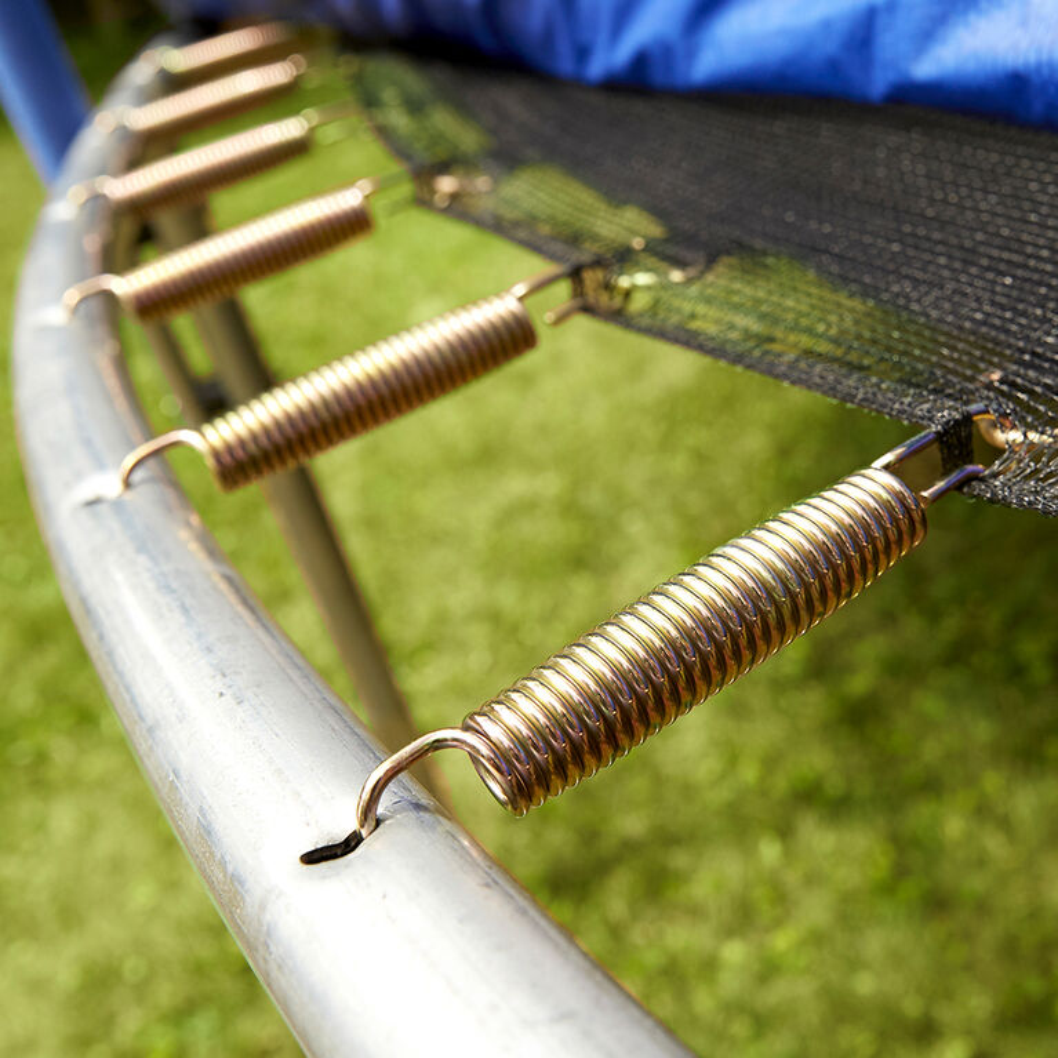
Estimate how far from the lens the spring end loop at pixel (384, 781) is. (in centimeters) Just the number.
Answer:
28.7
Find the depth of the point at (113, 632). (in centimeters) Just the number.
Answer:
35.8
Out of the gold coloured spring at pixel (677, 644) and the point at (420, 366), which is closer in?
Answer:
gold coloured spring at pixel (677, 644)
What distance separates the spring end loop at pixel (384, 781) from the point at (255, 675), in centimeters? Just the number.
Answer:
5.0
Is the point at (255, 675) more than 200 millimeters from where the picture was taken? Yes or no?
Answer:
yes
